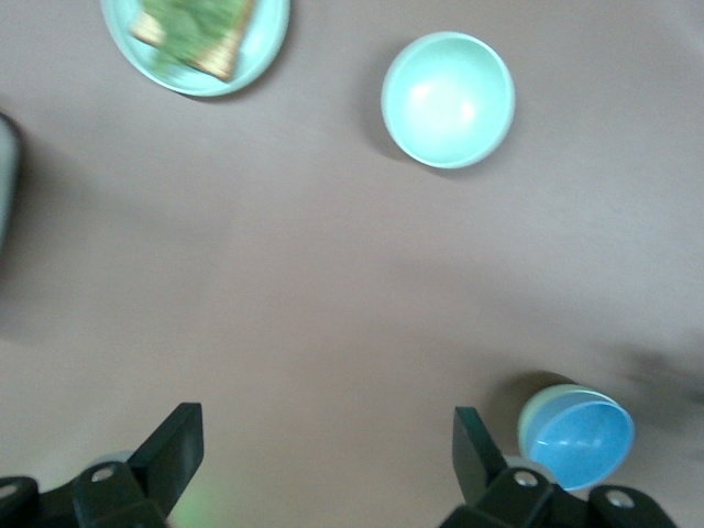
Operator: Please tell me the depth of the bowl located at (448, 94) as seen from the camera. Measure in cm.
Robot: 48.5 centimetres or so.
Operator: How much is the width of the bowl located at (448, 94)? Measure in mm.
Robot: That'd be about 140 millimetres.
